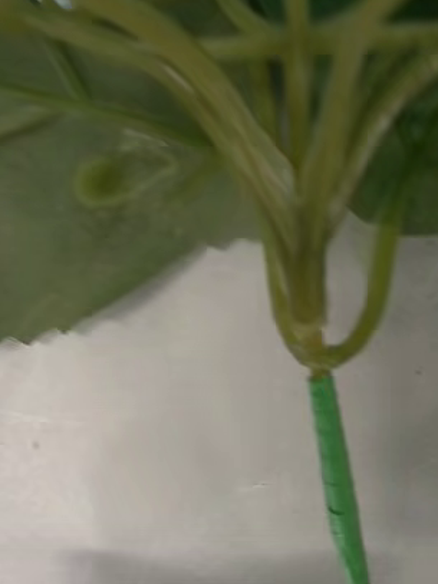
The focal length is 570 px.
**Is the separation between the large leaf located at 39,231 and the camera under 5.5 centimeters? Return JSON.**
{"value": false}

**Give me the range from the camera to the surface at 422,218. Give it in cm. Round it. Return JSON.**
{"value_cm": 9}

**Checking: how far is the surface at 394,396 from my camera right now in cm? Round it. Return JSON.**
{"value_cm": 10}

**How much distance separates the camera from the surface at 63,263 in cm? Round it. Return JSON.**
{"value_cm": 9}

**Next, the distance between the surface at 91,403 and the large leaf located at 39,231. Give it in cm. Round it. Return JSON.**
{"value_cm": 3}

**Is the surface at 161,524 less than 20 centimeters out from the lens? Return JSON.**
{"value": true}

